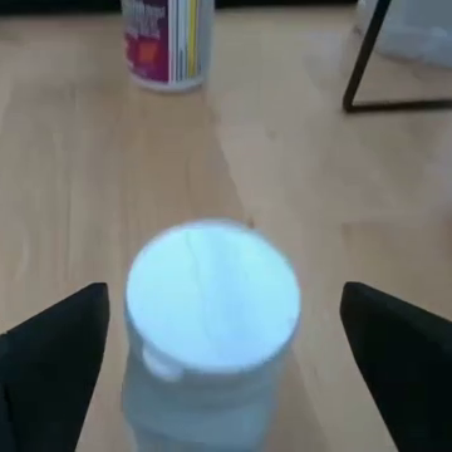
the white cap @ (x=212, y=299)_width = 38 mm.
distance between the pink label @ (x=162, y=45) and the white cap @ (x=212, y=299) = 234 mm.
